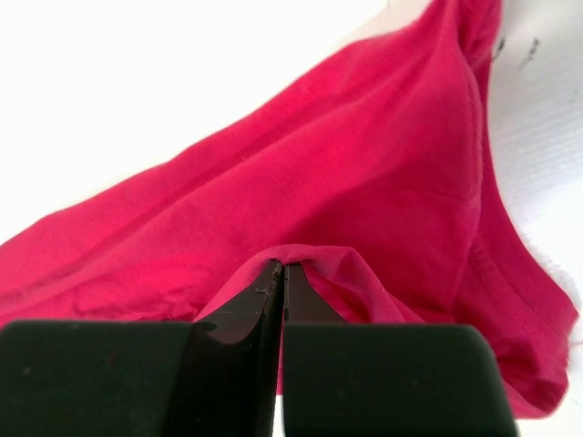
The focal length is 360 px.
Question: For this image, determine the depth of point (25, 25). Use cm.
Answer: Approximately 23.6 cm.

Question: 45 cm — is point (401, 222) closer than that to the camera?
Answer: yes

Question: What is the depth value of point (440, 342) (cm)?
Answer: Looks like 3.3 cm.

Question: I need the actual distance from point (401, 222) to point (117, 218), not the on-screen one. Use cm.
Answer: Around 19.6 cm.

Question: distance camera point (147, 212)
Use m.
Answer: About 0.245 m from the camera.

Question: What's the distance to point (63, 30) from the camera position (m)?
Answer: Roughly 0.229 m from the viewpoint.

